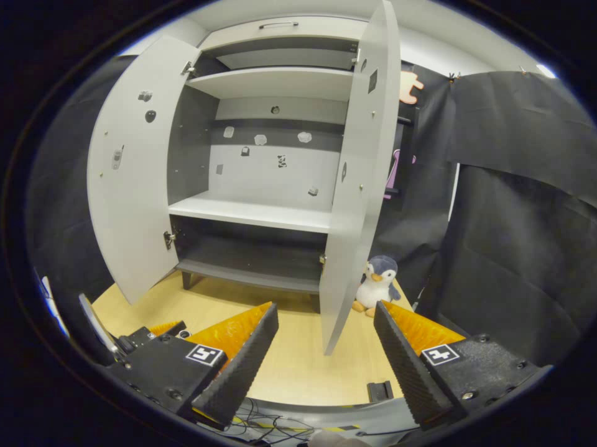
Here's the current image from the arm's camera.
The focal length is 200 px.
Prompt: Let me know the depth of point 161,266. (in m) Number only.
Response: 0.462

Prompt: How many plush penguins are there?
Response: There is one plush penguin.

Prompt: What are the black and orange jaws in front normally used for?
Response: Gripping objects

Prompt: What distance is there between point 204,250 and the penguin plush at 377,282? (in m) Number only.
Response: 0.608

Prompt: Given 0.96 metres, is point 339,85 nearer the camera than that? Yes or no?
Response: Yes.

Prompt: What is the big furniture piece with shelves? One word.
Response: Cabinet

Prompt: How far is the penguin plush at 377,282 from me, looking through this camera? (in m) Number only.
Response: 0.545

